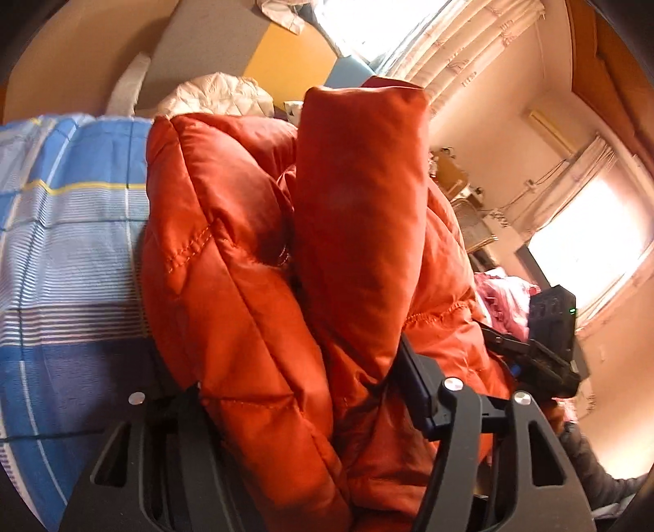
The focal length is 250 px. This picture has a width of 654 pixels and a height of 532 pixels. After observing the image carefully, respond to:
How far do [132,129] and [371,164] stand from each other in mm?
319

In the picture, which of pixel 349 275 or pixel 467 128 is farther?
pixel 467 128

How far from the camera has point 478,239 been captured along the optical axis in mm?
1325

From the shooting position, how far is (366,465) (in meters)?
0.080

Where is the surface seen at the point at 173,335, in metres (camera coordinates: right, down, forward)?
(-0.064, 0.026, 0.089)

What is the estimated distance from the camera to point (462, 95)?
5.079ft

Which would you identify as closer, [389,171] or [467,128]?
[389,171]

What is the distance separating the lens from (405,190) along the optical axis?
8.2cm

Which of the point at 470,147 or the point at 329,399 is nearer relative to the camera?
the point at 329,399

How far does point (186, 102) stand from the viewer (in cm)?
47.2

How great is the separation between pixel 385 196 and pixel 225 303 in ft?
0.211

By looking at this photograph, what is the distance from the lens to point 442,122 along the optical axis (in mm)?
1778

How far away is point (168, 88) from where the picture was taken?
54.6cm

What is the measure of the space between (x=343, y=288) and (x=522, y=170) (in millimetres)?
3169

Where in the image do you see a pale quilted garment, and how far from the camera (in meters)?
[217,96], 0.558 meters

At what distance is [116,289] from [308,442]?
14.3 centimetres

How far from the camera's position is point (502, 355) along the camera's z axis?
0.178m

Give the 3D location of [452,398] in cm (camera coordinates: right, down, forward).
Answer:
(4.4, 4.3, 7.1)
